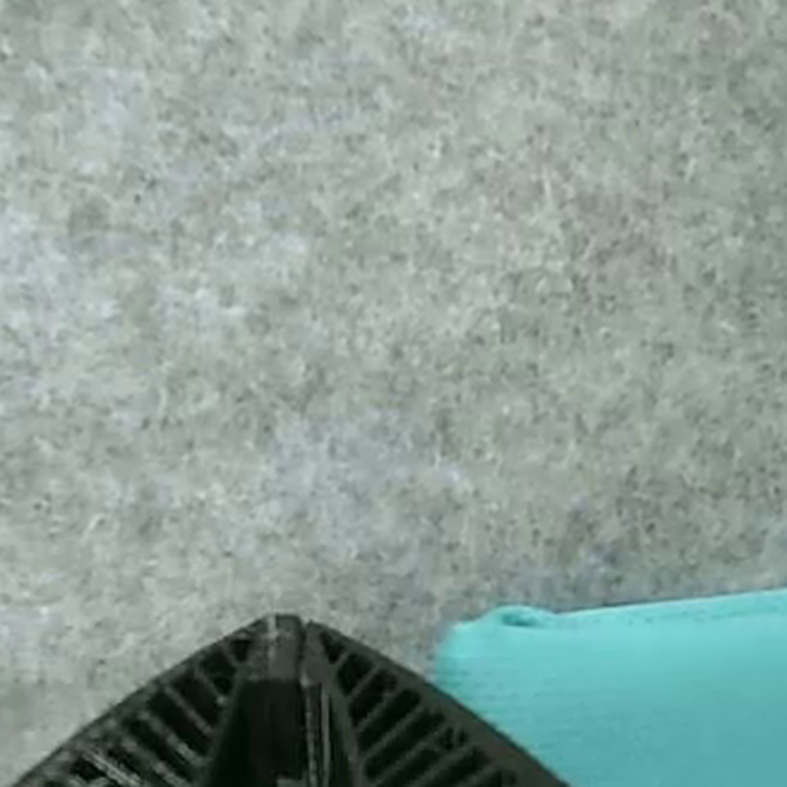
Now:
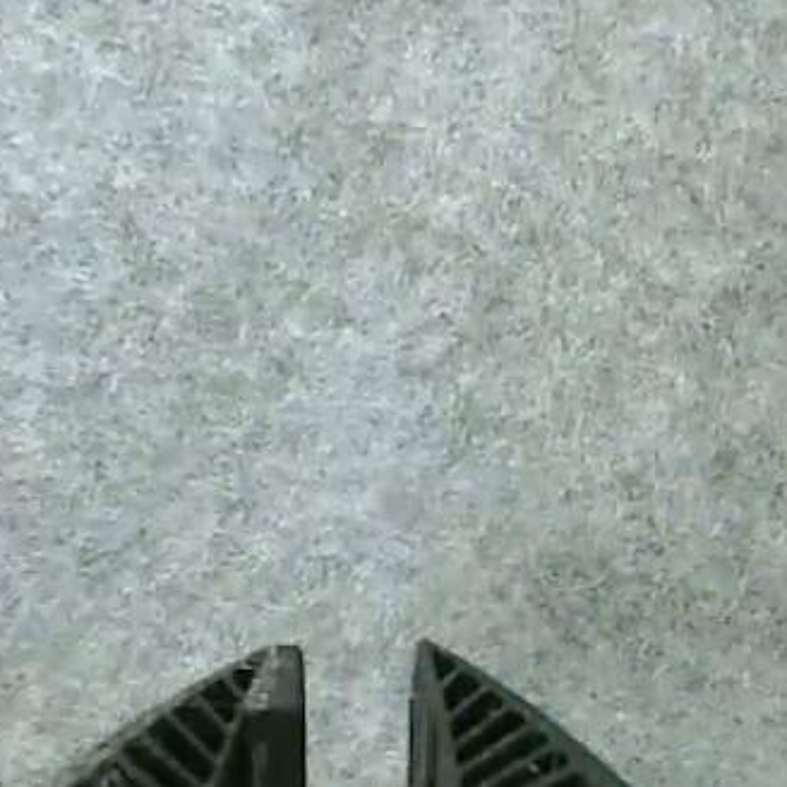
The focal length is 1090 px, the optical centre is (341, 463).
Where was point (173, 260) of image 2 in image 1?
out of view
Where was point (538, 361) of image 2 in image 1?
out of view
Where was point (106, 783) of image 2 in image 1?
on the gripper
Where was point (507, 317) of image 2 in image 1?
out of view
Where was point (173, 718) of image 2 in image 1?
on the gripper
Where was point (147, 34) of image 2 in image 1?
out of view
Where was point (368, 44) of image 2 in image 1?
out of view
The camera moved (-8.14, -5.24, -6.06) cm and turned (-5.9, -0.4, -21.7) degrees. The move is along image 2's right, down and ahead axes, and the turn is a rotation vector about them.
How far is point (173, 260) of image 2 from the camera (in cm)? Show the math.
In image 1: out of view, so can't triangulate
Depth ≈ 18.5 cm
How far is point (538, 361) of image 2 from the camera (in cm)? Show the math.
In image 1: out of view, so can't triangulate
Depth ≈ 18.9 cm
